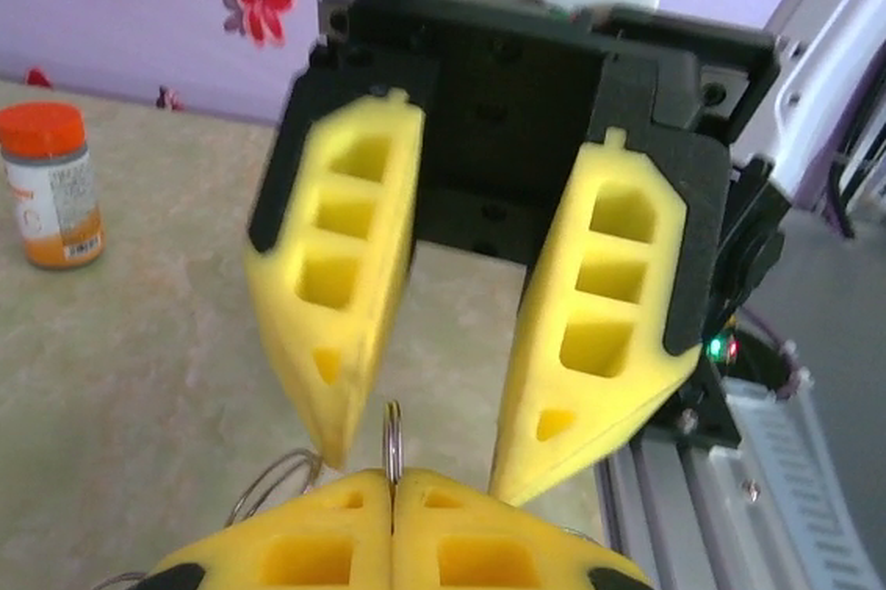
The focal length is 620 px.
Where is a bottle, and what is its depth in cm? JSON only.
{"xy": [43, 135], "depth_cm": 38.8}
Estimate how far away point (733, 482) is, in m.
0.36
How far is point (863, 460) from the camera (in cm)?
39.2
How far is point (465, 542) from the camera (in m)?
0.07
